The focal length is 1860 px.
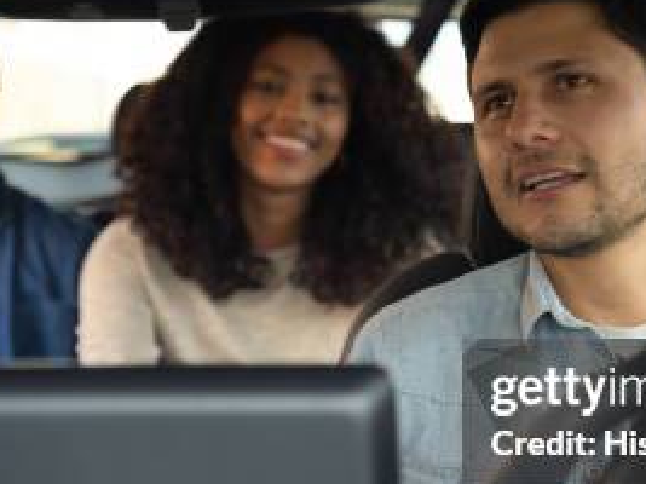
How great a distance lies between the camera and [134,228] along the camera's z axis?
7.58 feet

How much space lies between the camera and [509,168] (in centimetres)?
123

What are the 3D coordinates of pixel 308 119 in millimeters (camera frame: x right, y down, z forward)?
(-17, -143, 2175)

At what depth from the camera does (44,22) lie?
1488mm

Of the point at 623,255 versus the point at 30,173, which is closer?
the point at 623,255

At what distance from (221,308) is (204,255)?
0.68 feet

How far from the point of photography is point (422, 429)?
3.82ft

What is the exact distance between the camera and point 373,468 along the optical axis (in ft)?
3.32

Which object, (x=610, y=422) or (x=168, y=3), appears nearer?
(x=610, y=422)

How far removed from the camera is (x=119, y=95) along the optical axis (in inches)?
70.9

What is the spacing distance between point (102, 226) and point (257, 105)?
1.08 feet

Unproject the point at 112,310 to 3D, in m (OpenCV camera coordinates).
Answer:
(-0.23, 0.07, 2.01)

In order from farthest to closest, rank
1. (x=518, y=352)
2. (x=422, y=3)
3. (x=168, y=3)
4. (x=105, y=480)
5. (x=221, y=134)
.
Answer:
1. (x=221, y=134)
2. (x=422, y=3)
3. (x=168, y=3)
4. (x=518, y=352)
5. (x=105, y=480)

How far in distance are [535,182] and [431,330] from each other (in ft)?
0.44

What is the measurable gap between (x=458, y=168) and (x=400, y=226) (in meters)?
0.43

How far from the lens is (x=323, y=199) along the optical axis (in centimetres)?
215

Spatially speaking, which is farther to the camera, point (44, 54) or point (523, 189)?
point (44, 54)

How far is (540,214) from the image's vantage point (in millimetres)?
1234

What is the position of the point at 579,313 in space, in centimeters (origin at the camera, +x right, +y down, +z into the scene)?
(16, 5, 119)

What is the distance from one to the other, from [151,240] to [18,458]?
1.28 metres

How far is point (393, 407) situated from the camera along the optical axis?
1.05 meters

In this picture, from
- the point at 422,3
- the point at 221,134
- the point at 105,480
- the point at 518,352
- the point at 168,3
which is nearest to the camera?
the point at 105,480

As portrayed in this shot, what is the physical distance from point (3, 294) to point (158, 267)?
0.20 m
